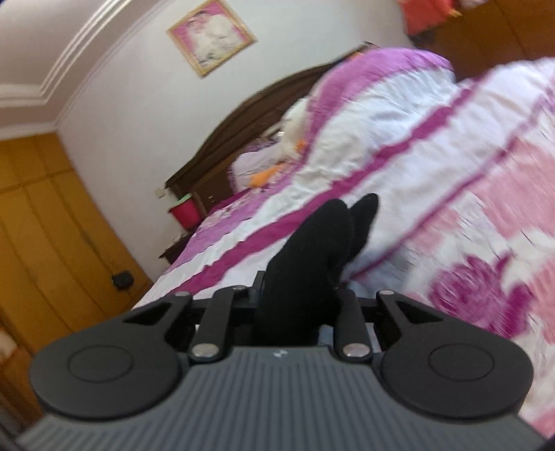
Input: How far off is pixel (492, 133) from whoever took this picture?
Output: 0.9 feet
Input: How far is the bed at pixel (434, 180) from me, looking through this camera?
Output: 0.9 feet
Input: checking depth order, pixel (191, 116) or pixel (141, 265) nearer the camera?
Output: Pixel (191, 116)
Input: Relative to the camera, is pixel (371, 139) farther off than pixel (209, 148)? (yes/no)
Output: No
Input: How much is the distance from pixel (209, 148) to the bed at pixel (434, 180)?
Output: 6.7 feet
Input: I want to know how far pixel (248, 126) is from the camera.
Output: 6.7 feet
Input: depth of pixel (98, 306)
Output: 5.7 feet
